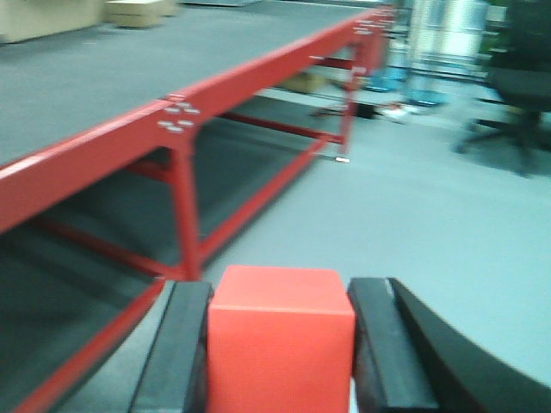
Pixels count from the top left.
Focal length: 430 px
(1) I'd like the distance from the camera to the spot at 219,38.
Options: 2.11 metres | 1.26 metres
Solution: 1.26 metres
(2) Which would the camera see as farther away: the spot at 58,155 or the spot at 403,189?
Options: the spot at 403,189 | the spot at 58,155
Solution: the spot at 403,189
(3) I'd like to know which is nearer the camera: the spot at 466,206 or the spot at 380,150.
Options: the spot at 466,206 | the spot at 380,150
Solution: the spot at 466,206
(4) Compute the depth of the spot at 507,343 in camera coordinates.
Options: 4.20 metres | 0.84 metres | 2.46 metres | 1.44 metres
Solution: 1.44 metres
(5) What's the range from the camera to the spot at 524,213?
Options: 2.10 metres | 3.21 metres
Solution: 2.10 metres
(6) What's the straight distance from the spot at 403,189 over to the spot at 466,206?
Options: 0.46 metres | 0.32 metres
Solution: 0.32 metres
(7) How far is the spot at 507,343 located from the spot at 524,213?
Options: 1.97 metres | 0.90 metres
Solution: 0.90 metres
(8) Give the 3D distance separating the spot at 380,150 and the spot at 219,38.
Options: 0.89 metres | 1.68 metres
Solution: 1.68 metres
